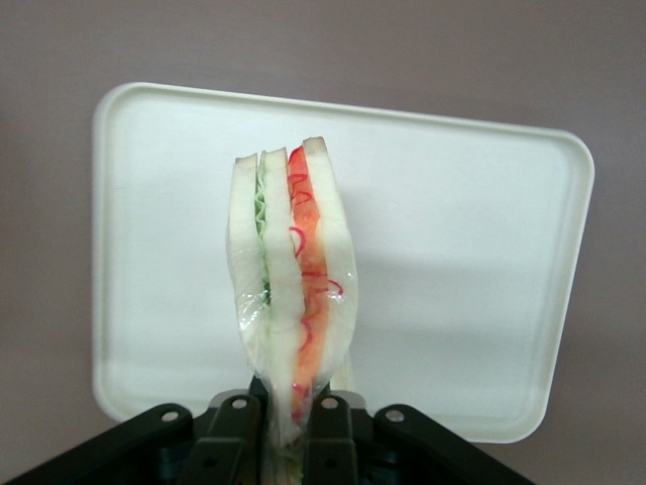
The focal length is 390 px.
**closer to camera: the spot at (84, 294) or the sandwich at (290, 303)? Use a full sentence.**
Between the sandwich at (290, 303) and the spot at (84, 294), the nearer to the camera turns out to be the sandwich at (290, 303).

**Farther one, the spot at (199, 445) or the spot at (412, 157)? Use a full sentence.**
Of the spot at (199, 445) and the spot at (412, 157), the one with the larger depth is the spot at (412, 157).

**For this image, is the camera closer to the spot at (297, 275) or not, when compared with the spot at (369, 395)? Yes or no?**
Yes

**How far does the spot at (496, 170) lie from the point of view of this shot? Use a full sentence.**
The range from the camera to the spot at (496, 170) is 31.0 cm.

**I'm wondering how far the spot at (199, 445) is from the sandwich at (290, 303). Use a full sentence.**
Measured in 3D, the distance from the sandwich at (290, 303) to the spot at (199, 445) is 4.9 cm.

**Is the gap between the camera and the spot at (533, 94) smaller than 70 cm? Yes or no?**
Yes

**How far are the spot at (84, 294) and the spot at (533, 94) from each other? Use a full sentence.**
Measured in 3D, the distance from the spot at (84, 294) to the spot at (533, 94) is 38.8 cm.

